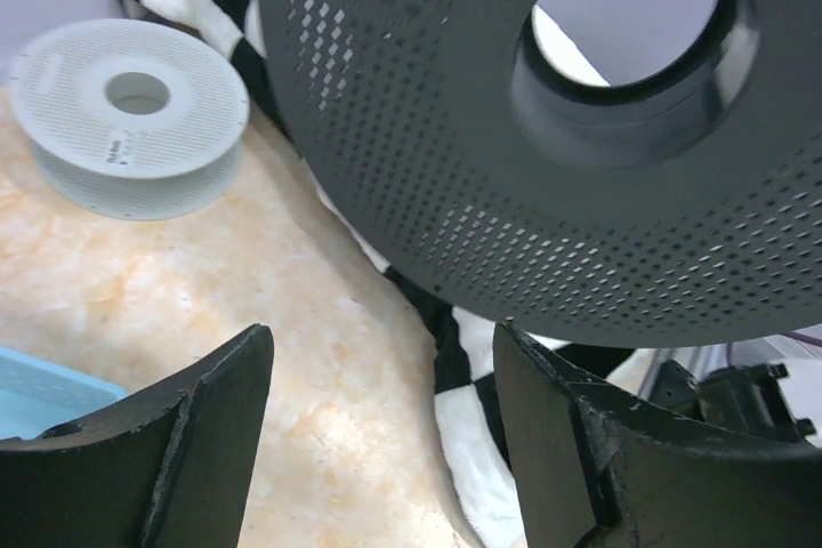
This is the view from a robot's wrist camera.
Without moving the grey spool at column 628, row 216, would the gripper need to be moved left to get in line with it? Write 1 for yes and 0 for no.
0
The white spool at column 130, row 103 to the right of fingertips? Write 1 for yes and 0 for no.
0
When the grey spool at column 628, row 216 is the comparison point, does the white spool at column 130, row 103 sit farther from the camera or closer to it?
Farther.
